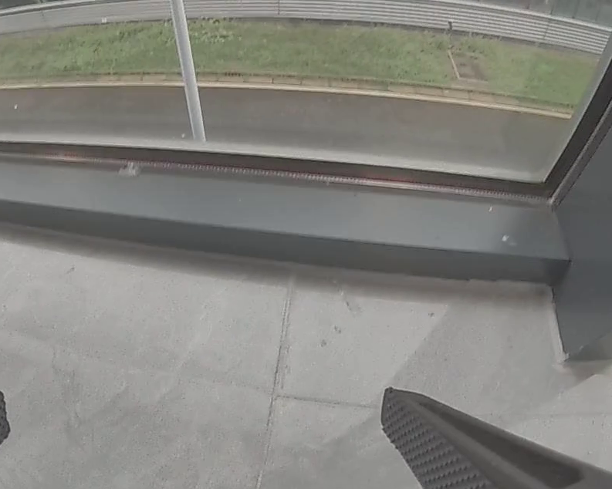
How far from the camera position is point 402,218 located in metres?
0.38

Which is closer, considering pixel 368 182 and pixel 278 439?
pixel 278 439

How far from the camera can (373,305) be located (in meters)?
0.38

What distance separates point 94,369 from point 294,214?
226 millimetres

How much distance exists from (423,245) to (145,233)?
0.851 feet

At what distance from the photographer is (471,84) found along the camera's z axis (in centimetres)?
32.9

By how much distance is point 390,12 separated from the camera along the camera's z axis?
28.3 cm

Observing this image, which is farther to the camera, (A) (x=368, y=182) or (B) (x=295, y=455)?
(A) (x=368, y=182)

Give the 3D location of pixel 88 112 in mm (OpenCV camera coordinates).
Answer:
(-220, -136, 358)

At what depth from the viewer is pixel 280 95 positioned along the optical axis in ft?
1.13

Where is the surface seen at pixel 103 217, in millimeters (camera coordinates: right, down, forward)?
(-196, -24, 360)

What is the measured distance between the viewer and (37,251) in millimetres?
367

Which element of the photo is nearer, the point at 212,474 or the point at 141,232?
the point at 212,474

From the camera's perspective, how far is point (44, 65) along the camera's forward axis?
12.25 inches

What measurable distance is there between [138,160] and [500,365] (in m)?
0.40

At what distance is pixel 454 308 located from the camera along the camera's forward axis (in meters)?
0.38

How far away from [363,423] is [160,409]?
162 millimetres

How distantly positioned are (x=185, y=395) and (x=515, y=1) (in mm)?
400

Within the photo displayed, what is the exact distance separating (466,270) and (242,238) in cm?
21.2

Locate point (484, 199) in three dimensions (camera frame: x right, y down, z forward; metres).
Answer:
(0.178, -0.041, 0.400)

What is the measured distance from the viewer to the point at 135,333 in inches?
13.22
